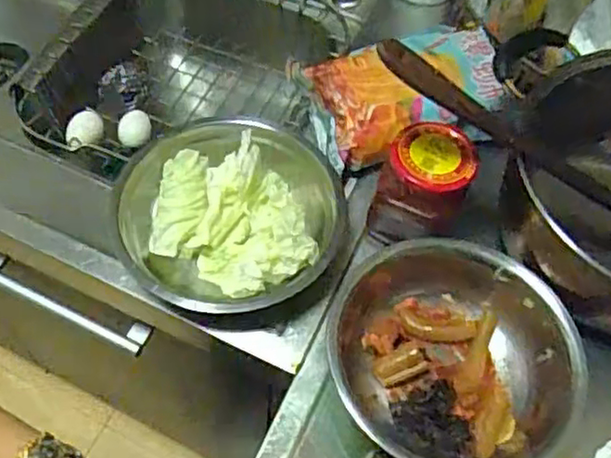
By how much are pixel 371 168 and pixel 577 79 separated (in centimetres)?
19.3

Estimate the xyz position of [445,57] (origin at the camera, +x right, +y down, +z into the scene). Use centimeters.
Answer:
(13.6, -16.9, 65.6)

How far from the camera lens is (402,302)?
576 mm

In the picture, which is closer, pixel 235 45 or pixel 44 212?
pixel 44 212

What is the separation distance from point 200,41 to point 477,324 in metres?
0.553

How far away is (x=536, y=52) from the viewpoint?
59.2cm

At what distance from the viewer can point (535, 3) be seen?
2.206ft

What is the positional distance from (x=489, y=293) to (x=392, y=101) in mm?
192

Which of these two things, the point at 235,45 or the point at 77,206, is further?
the point at 235,45

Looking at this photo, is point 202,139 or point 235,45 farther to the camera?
point 235,45

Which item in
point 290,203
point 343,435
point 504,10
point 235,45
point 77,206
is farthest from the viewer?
point 235,45

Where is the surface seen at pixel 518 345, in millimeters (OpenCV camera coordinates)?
(171, 94, 551)

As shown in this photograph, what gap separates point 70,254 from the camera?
0.586 meters

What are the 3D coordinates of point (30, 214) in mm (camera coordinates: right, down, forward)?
(-273, -14, 616)

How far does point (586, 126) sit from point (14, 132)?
1.852 feet

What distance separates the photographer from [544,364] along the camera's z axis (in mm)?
535

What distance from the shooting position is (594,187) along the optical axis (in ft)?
2.031

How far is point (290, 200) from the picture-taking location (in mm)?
572

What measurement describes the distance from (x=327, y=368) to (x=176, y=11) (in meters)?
0.567

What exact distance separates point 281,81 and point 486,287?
398 millimetres

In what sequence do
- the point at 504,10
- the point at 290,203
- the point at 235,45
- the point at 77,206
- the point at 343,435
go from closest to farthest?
the point at 343,435 < the point at 290,203 < the point at 77,206 < the point at 504,10 < the point at 235,45

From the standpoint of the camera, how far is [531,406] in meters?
0.528

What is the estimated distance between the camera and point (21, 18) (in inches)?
37.88
